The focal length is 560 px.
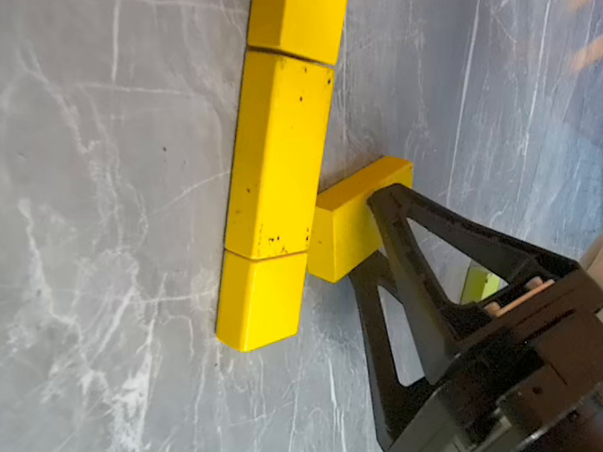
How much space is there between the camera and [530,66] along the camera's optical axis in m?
0.377

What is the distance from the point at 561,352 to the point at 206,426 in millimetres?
126

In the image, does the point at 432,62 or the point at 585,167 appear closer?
the point at 432,62

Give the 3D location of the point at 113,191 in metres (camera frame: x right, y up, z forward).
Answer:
(-0.049, 0.008, 0.152)

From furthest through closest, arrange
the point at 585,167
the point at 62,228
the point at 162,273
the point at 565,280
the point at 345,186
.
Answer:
the point at 585,167, the point at 345,186, the point at 565,280, the point at 162,273, the point at 62,228

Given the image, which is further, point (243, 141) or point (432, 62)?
point (432, 62)

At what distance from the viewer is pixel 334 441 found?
0.938 feet

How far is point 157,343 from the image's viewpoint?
176mm

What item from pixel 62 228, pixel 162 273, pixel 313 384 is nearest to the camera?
pixel 62 228

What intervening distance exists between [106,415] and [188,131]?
0.082 metres

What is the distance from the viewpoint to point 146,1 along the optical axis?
0.485 ft

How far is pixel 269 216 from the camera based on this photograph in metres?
0.181

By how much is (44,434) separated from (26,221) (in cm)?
5.6

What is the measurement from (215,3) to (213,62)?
0.015 meters

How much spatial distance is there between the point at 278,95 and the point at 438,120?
0.471 feet

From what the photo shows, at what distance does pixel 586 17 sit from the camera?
0.457 metres

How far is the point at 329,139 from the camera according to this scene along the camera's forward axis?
0.725 feet

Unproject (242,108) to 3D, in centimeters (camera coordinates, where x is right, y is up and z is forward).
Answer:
(-1.8, 3.4, 17.9)

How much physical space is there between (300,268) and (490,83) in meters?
0.198

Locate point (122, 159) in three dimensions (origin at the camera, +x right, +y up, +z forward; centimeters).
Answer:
(-4.7, 1.6, 15.3)

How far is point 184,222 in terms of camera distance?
17.4 centimetres

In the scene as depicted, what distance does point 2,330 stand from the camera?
0.138 m

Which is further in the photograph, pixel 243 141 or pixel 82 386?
pixel 243 141
